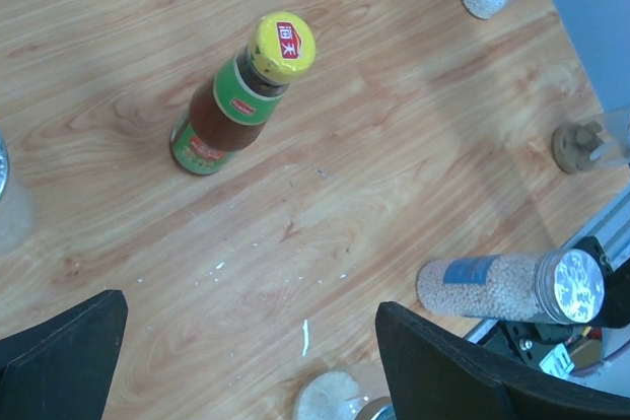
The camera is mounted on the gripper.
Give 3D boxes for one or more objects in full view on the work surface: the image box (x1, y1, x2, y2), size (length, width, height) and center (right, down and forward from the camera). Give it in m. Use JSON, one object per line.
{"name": "brown sauce bottle", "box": [170, 12, 316, 176], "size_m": [0.041, 0.041, 0.190], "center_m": [-0.066, -0.060, 0.298]}

